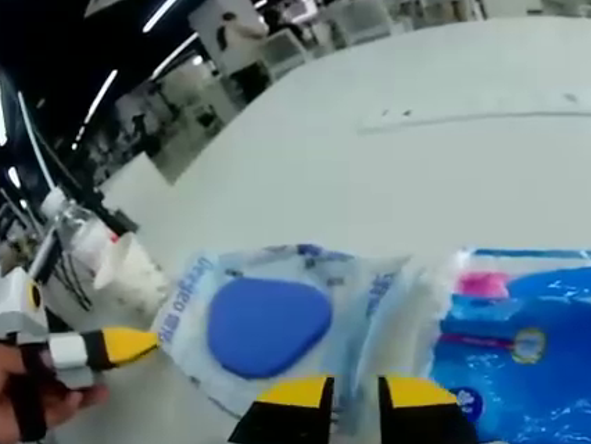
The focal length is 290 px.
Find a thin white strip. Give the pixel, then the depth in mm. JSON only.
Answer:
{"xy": [486, 108], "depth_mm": 246}

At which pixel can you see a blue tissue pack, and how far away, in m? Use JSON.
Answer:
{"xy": [568, 347], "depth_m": 0.077}

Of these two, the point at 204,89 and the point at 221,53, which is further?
the point at 204,89

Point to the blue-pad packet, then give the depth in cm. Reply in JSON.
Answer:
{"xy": [264, 323], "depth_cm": 18.7}

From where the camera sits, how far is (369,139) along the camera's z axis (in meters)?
0.311

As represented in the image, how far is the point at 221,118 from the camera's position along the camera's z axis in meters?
3.679

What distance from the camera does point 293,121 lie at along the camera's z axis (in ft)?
1.585

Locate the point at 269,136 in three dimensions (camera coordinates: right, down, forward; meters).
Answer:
(-0.047, -0.144, 0.485)

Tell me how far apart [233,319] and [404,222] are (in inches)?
5.62

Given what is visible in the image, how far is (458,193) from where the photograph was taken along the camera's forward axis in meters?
0.190

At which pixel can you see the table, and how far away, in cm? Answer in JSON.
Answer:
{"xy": [348, 181], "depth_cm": 27.2}

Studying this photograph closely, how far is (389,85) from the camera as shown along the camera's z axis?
40.8 centimetres

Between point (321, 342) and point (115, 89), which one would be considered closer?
point (321, 342)

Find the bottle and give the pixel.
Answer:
(81,226)

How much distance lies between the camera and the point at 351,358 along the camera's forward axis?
139 millimetres

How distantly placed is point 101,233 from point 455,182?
0.345m

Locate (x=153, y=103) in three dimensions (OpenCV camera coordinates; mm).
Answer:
(-2219, -1773, 3832)

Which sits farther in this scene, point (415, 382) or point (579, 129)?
point (579, 129)

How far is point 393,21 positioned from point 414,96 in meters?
2.345

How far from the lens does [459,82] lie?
12.33 inches

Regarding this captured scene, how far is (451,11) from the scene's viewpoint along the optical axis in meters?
1.766

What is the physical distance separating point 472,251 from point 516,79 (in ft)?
0.918
